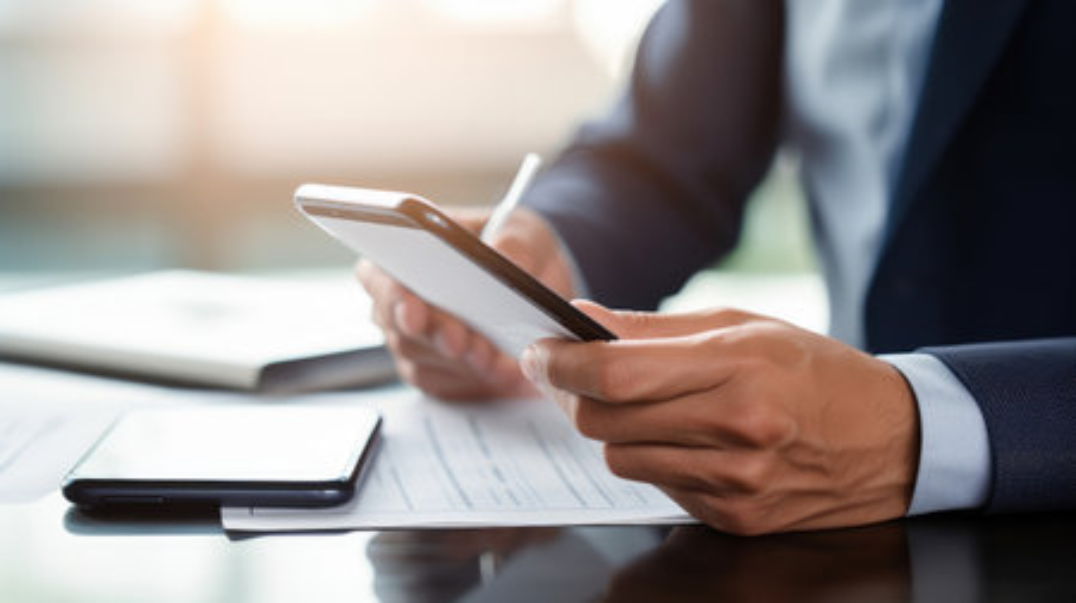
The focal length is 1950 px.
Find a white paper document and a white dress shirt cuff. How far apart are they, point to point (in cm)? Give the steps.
White paper document: pixel (477, 474), depth ≈ 88.7 cm
White dress shirt cuff: pixel (945, 439), depth ≈ 82.1 cm
Difference in the image plane ≈ 20.1 cm
Depth difference = 88.7 - 82.1 = 6.6 cm
Straight-line distance = √(difference in the image plane² + depth difference²) = √(20.1² + 6.6²) = 21.2 cm
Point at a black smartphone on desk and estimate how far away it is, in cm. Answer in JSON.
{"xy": [228, 458], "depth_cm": 85.8}
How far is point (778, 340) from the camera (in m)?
0.804
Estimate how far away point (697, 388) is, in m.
0.777
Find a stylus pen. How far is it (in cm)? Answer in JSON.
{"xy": [512, 195], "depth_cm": 100.2}
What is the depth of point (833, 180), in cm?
130.5
